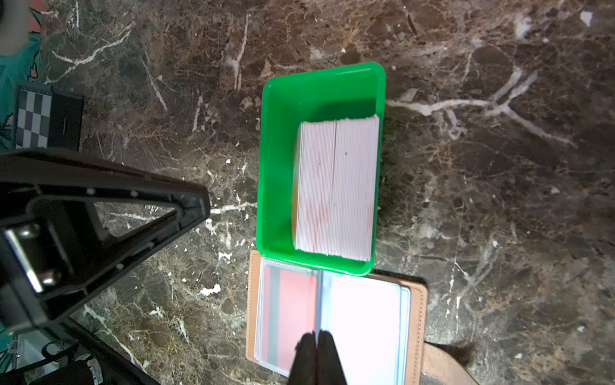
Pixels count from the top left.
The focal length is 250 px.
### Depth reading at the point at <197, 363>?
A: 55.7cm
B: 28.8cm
B

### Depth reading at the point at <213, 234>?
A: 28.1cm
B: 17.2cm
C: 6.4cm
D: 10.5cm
A

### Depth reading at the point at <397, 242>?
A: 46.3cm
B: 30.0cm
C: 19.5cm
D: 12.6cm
C

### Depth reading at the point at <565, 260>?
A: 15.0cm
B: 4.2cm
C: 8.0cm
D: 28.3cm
A

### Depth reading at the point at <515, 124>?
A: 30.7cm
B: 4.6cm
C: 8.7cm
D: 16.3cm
D

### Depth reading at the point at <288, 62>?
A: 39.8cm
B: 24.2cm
B

